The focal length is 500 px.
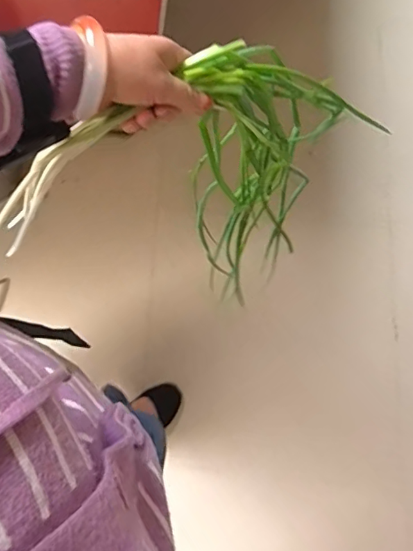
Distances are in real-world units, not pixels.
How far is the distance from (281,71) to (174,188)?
0.880 m

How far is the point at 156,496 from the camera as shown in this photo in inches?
12.77

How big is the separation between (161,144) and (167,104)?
0.910m

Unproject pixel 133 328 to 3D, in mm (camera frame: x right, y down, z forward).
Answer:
(-216, 134, 1445)

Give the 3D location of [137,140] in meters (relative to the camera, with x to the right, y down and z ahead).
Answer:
(-0.181, -0.354, 1.245)

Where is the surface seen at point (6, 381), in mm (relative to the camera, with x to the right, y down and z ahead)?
(-83, 42, 207)

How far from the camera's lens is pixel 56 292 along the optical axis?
1382 mm

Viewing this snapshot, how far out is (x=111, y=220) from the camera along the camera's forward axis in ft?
4.397

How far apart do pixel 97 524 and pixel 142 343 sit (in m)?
1.279

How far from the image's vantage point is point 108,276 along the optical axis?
1.396m

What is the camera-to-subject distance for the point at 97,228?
1.339 meters

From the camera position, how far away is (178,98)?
1.227 feet

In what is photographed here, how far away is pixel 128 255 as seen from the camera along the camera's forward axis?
1384mm

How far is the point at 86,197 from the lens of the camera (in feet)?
4.247

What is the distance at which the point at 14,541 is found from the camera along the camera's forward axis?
0.183 meters
